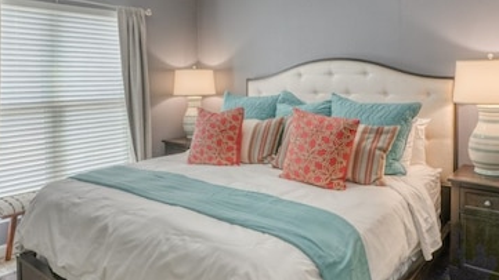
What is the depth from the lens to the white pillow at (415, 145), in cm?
299.2
